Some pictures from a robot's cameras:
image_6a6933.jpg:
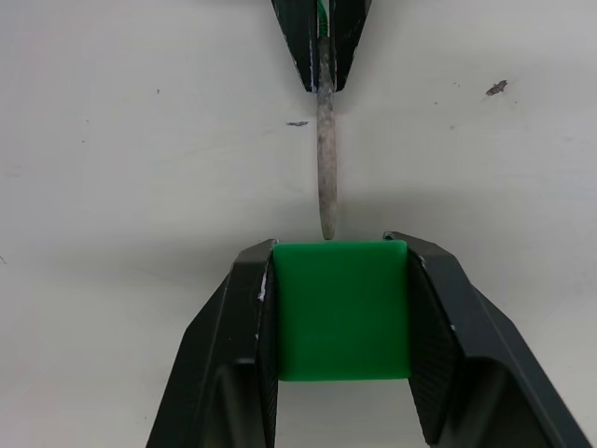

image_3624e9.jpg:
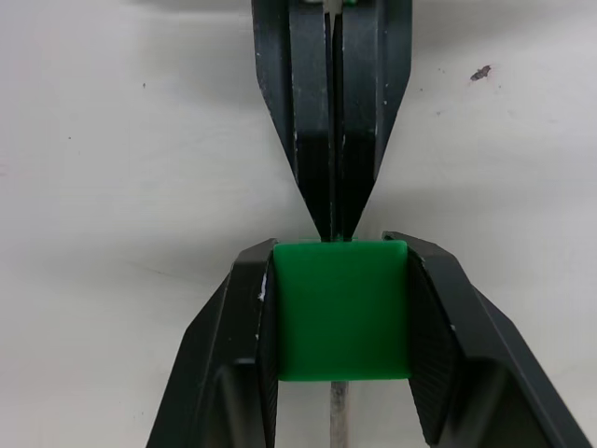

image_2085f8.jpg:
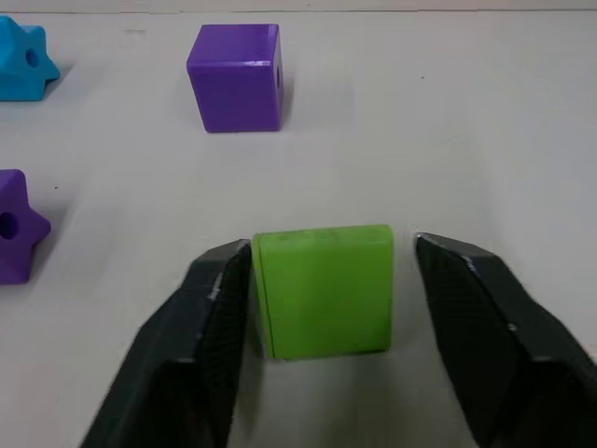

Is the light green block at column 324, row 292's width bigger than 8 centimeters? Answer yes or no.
No
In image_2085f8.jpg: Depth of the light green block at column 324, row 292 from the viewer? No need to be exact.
About 8 centimeters
